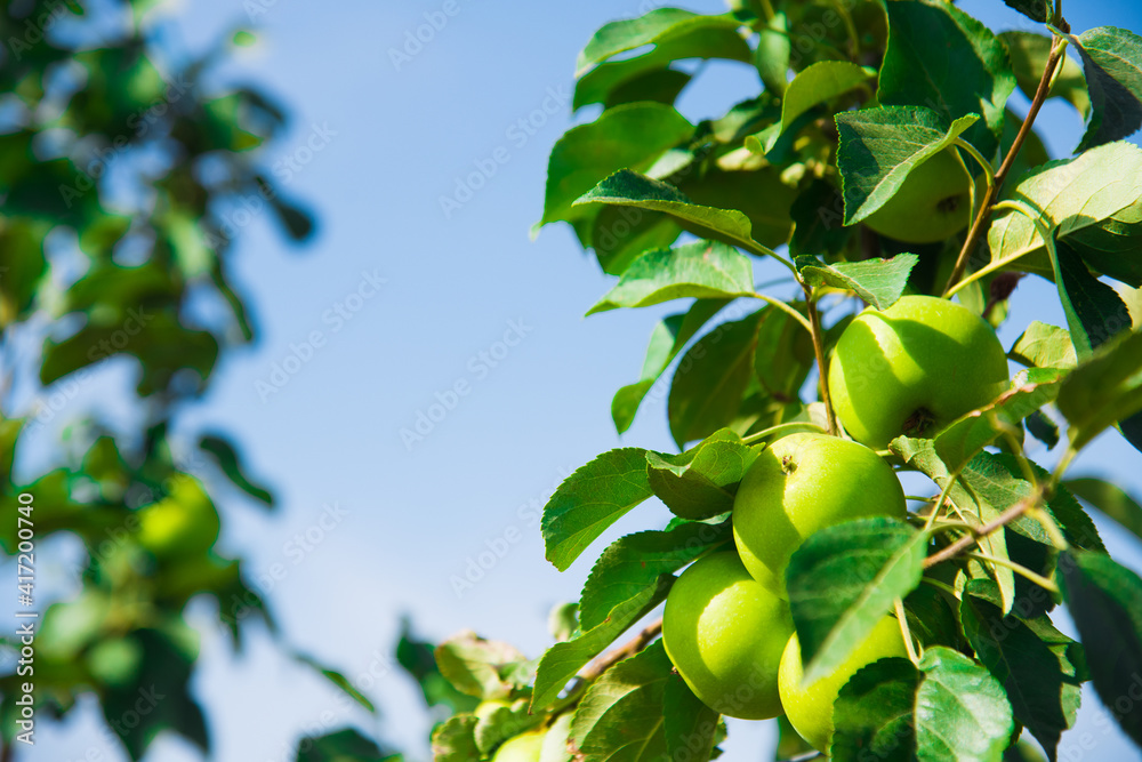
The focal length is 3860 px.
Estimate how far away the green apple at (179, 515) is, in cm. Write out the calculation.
Edge pixels: (179, 473), (179, 556)
True span ≈ 7.6 cm
Span in pixels = 556 - 473 = 83 px
Depth = focal length × true span / span in pixels = 3860 × 7.6 / 83 = 353.4 cm
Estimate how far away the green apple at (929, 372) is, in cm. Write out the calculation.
Edge pixels: (828, 375), (1009, 375)
True span ≈ 6.7 cm
Span in pixels = 1009 - 828 = 181 px
Depth = focal length × true span / span in pixels = 3860 × 6.7 / 181 = 142.9 cm
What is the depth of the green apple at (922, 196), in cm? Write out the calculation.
Edge pixels: (956, 158), (880, 234)
True span ≈ 4.2 cm
Span in pixels = √((956 - 880)² + (234 - 158)²) = 107 px
Depth = focal length × true span / span in pixels = 3860 × 4.2 / 107 = 151.5 cm
